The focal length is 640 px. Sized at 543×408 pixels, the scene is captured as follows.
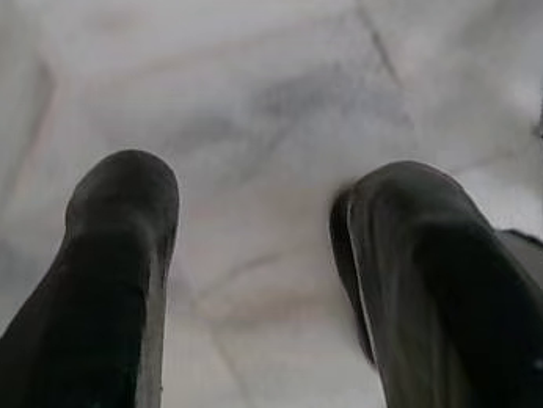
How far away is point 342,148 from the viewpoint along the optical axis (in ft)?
2.134

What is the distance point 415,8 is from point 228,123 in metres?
0.215

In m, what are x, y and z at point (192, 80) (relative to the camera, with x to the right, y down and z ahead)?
(-0.080, -0.125, 0.636)

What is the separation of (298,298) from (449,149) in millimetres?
216

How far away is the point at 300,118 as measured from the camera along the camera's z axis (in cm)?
64.4

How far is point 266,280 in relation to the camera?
0.676 meters

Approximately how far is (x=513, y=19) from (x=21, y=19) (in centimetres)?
49.2

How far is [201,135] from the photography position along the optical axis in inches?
25.50

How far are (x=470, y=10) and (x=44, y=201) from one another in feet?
1.559

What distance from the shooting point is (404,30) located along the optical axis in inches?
24.71

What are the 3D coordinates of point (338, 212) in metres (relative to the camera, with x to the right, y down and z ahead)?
(0.068, 0.008, 0.660)

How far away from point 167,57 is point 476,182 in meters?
0.336

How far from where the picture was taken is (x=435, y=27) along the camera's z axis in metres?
0.627

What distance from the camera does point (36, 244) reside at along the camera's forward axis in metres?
0.675

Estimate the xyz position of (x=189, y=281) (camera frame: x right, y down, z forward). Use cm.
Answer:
(-8.7, 8.2, 67.8)

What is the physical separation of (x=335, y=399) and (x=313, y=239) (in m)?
0.176

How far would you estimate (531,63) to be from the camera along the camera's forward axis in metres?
0.636

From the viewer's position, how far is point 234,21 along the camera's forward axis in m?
0.624
